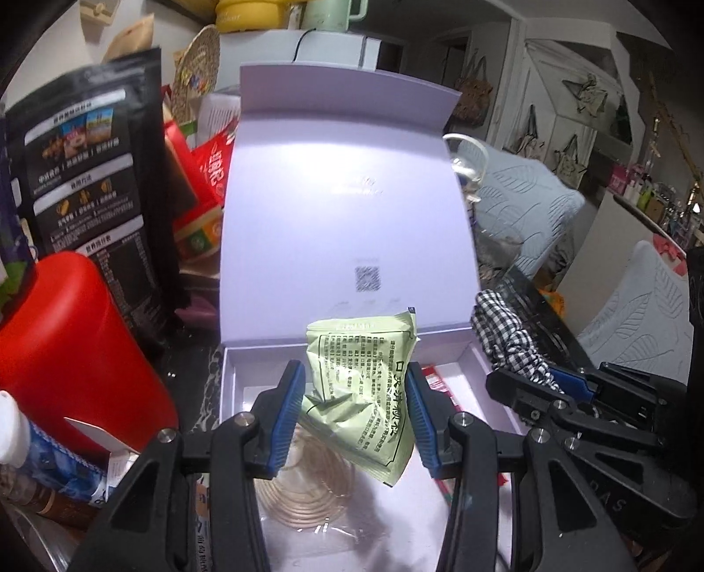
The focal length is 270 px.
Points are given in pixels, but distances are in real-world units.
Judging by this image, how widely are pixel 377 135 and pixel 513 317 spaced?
0.689 ft

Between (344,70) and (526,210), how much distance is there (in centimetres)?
50.2

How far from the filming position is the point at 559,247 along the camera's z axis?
4.892 ft

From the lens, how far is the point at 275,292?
19.1 centimetres

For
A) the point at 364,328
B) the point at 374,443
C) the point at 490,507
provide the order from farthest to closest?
the point at 364,328
the point at 374,443
the point at 490,507

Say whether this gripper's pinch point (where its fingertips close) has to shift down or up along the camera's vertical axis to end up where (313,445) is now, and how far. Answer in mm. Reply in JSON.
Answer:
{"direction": "down", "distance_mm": 67}

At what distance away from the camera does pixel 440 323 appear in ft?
0.718

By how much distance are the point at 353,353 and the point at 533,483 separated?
3.53 inches

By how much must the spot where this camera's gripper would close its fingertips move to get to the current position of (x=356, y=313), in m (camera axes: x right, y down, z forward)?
(0.004, -0.022, 0.072)

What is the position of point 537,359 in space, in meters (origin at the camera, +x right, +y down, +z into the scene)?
(0.103, 0.035, 0.121)

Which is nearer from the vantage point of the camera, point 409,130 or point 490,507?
point 490,507

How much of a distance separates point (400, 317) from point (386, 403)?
0.039m

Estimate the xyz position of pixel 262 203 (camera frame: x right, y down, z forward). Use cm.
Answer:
(-7.1, -7.5, 19.8)

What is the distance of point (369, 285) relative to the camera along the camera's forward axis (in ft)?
0.683

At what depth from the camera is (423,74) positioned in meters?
2.328

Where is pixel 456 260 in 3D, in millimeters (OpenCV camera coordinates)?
(97, -33, 232)

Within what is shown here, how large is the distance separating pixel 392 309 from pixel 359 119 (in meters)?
0.196

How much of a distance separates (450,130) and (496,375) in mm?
2594

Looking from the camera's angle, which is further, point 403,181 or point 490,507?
point 403,181

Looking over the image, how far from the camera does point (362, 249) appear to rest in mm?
211

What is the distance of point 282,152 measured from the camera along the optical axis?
0.209 m

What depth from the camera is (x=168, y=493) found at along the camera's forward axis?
0.042m

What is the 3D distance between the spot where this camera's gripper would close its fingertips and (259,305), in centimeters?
9.1

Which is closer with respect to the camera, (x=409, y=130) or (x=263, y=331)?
(x=263, y=331)

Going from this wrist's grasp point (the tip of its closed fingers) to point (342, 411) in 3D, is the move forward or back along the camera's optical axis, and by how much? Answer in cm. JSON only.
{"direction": "back", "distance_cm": 2.5}

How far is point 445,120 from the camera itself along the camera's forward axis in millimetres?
245

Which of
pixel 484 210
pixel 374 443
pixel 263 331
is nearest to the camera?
pixel 374 443
